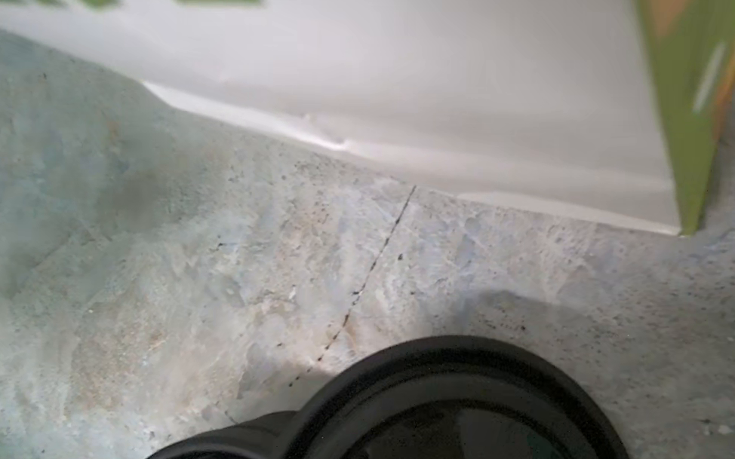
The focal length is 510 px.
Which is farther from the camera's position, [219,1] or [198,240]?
[198,240]

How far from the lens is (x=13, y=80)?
0.26 metres

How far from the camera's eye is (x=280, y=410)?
0.17 m

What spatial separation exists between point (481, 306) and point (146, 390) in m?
0.14

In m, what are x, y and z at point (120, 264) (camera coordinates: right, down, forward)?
(-0.090, 0.014, 0.218)

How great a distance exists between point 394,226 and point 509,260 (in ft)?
0.12

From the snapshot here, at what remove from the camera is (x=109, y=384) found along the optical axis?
217mm

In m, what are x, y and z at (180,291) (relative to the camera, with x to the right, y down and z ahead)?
(-0.064, 0.022, 0.200)

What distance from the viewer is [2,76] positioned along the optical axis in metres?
0.27

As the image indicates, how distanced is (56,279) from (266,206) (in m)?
0.11

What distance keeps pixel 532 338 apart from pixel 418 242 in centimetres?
4.2

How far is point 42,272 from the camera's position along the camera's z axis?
9.60 inches

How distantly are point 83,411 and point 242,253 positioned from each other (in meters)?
0.10

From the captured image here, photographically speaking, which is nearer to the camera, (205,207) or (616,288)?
(616,288)

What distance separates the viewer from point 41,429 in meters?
0.24

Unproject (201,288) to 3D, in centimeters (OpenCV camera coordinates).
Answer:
(-5.5, 2.0, 19.5)

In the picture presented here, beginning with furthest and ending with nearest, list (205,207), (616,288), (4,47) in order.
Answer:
(4,47) > (205,207) > (616,288)

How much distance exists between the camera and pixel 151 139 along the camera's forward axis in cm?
21.4

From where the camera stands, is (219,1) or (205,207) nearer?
(219,1)

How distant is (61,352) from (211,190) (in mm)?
98

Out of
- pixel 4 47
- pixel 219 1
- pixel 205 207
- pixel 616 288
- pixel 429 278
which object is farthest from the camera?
pixel 4 47

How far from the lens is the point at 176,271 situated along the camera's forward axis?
0.20 m

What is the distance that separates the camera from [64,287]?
235mm
